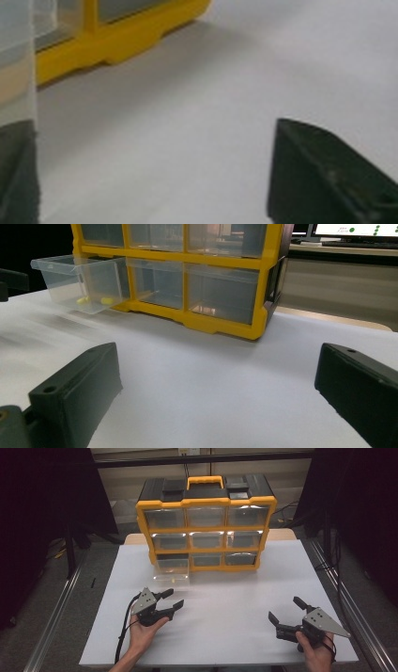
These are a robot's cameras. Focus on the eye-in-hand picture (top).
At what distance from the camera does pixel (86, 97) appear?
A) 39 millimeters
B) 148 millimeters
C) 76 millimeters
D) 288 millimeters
D) 288 millimeters
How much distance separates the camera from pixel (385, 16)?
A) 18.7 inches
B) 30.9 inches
A) 18.7 inches
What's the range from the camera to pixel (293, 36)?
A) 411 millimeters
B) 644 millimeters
A) 411 millimeters
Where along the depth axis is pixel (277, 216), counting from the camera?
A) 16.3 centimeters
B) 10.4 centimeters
B) 10.4 centimeters
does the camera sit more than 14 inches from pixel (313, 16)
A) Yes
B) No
A) Yes
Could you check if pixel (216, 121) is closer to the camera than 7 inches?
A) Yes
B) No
B) No
